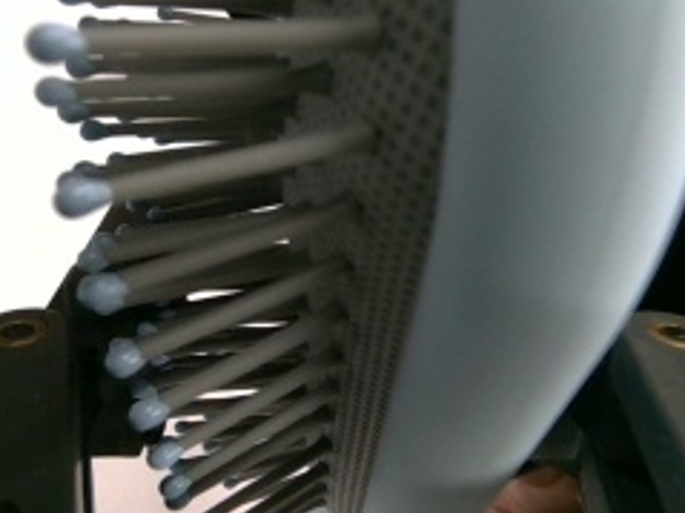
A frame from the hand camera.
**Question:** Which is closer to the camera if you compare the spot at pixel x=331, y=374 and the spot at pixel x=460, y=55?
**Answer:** spot at pixel x=460, y=55

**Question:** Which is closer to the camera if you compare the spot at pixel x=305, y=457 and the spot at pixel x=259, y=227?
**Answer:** spot at pixel x=259, y=227

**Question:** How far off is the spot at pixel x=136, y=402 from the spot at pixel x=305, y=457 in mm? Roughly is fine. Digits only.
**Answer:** 27

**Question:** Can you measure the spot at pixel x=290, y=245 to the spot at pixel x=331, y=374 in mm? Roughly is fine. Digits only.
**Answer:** 18

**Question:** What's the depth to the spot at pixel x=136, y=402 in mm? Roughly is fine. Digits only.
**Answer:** 75

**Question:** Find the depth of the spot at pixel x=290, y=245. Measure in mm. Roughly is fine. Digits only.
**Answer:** 77

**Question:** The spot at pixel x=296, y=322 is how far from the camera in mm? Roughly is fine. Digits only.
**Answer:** 78

